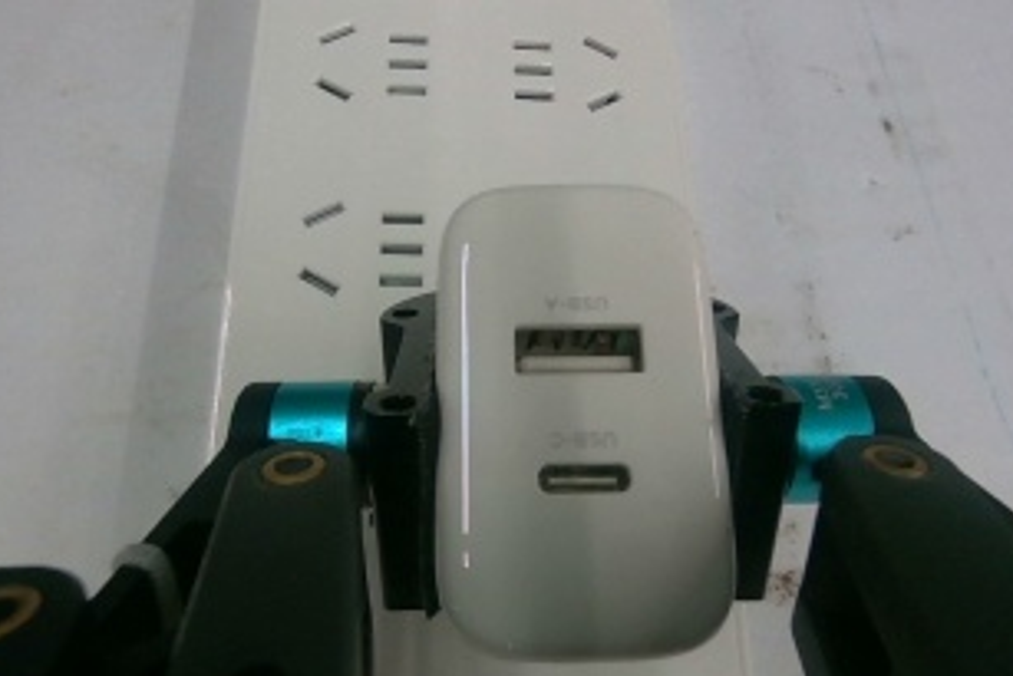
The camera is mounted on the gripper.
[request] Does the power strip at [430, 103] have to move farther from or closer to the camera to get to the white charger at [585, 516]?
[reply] closer
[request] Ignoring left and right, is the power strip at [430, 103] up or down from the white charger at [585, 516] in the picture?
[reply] up
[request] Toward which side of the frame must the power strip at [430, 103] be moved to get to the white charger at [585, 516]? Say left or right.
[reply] right
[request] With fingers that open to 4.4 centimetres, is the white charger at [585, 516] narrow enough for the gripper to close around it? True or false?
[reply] true
